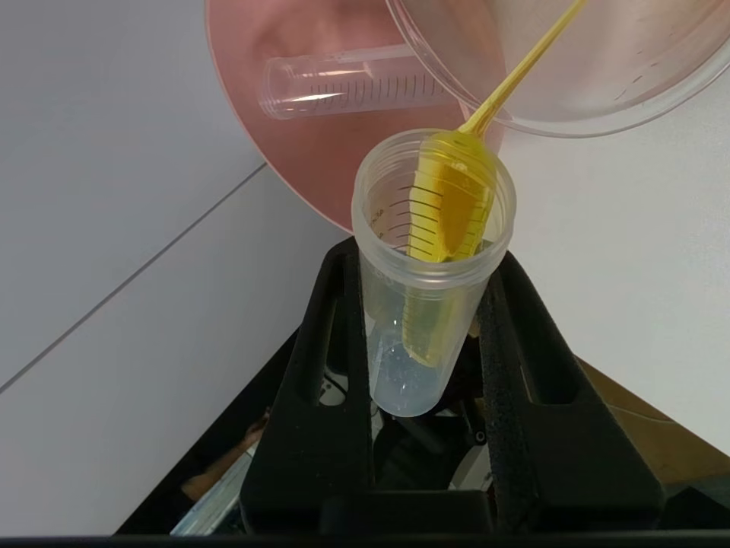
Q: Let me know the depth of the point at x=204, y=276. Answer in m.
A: Roughly 0.467 m.
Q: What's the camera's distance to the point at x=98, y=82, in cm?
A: Roughly 27.0 cm.
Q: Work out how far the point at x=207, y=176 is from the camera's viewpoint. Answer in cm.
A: Roughly 39.2 cm.
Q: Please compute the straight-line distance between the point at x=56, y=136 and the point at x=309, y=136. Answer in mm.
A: Roughly 136 mm.
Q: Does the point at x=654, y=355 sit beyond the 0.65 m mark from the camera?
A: No.
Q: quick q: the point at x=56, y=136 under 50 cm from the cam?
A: Yes.
